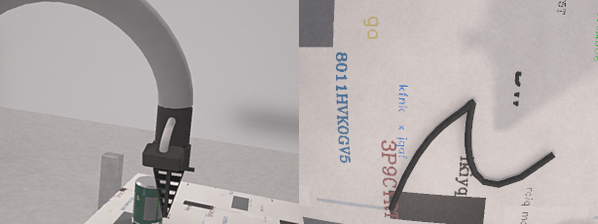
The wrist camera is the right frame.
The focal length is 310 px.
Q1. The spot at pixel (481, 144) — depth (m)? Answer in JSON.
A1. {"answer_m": 0.242}

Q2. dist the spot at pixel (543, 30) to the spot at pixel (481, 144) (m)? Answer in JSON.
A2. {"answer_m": 0.099}

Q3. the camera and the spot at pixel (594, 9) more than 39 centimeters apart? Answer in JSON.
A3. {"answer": false}

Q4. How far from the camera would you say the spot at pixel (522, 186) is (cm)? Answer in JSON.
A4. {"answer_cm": 24.8}

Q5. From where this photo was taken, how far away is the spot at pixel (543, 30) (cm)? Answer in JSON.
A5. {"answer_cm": 21.7}

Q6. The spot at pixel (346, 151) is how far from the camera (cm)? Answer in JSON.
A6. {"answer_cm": 25.1}

